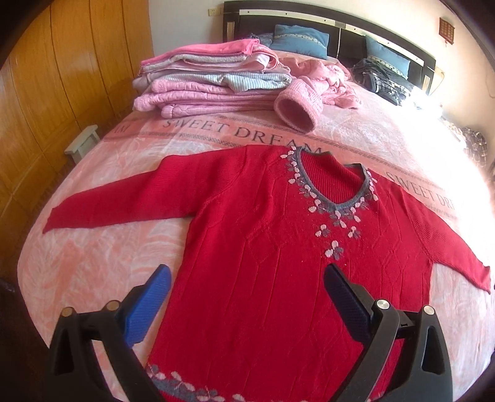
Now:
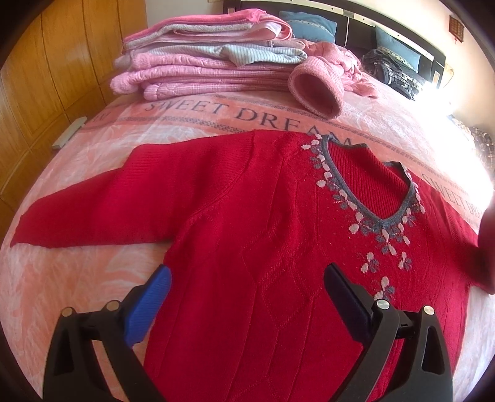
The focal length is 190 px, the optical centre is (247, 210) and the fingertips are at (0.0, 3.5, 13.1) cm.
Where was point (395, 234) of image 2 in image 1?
[346, 214]
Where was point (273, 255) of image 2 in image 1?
[256, 222]
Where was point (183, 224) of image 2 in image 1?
[201, 205]
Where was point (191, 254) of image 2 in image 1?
[206, 222]
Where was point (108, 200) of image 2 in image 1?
[148, 192]
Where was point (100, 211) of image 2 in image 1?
[141, 199]
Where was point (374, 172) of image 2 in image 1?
[335, 172]
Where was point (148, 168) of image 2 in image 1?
[174, 171]
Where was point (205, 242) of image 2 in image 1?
[214, 216]
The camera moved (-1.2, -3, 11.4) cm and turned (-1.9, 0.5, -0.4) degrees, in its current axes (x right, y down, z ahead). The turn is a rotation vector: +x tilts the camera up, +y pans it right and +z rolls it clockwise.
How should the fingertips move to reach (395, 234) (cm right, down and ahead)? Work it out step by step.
In image 1: (346, 214)
Lens distortion: too large to triangulate
Depth by eye ≈ 17.3 cm
Right of the camera ≈ 17.5 cm
Down from the camera ≈ 2.8 cm
From the fingertips = (right, down, depth) - fingertips = (17.5, 2.8, 17.3) - (0.0, 3.5, 13.1) = (17.5, -0.7, 4.2) cm
Between the fingers? no
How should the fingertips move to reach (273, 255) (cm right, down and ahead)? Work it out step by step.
In image 1: (256, 222)
Lens distortion: small
Corrected for the turn = (256, 222) rotated by (1.9, -0.5, 0.4) degrees = (254, 216)
Shift in y = 216 - 255 = -39 px
Pixels from centre = 216 - 210 = 6 px
Depth = (focal length · move down - pixels from centre · move ahead) / shift = (190 · (-3) - 6 · 11.4) / (-39) = (-570 - 68.4) / (-39) = -638.4 / (-39) = 16.4 cm
Right of the camera ≈ 2.4 cm
Down from the camera ≈ 4.0 cm
From the fingertips = (right, down, depth) - fingertips = (2.4, 4.0, 16.4) - (0.0, 3.5, 13.1) = (2.4, 0.5, 3.3) cm
Between the fingers? no
